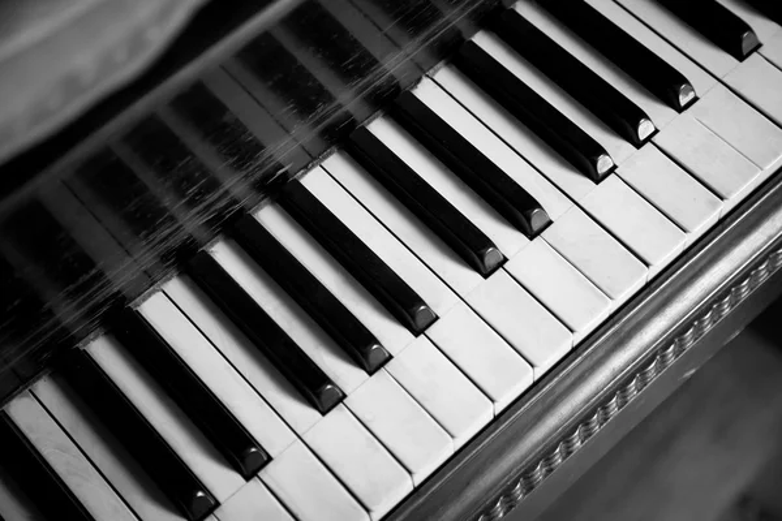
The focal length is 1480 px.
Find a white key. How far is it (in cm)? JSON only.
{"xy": [555, 95], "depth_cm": 70.9}
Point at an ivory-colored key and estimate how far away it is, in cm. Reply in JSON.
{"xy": [441, 390], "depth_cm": 65.3}
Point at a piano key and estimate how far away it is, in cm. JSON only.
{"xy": [188, 386], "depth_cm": 65.7}
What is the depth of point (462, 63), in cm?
71.7
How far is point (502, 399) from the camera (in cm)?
65.1
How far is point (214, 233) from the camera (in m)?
0.684
